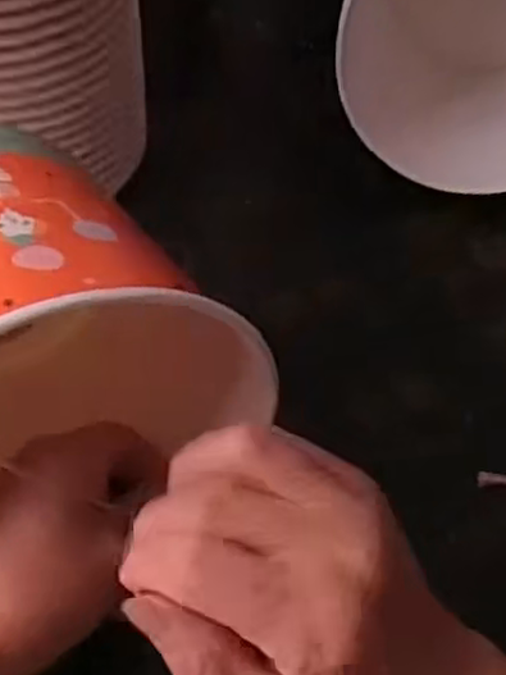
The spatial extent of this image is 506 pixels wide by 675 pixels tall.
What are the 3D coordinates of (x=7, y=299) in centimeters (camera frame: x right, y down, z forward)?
(-7.5, -1.1, 26.4)

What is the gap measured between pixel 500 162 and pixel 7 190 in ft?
1.037

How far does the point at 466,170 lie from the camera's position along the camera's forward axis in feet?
1.721

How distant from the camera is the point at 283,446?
0.970 feet

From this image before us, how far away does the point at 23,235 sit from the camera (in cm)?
29.0

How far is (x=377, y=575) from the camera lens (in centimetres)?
27.4

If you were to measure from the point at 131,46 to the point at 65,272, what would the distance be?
0.836ft

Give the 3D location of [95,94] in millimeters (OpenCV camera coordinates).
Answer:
(-83, -125, 468)

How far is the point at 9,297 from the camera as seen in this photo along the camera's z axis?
0.264 m

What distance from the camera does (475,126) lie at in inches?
21.57

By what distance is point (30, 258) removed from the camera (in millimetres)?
279

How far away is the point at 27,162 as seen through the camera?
13.32 inches

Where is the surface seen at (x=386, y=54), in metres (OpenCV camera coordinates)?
(0.088, -0.184, 0.592)

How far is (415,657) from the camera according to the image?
0.267 meters

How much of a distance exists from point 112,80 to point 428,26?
0.228 meters

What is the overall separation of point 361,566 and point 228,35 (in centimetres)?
58.8
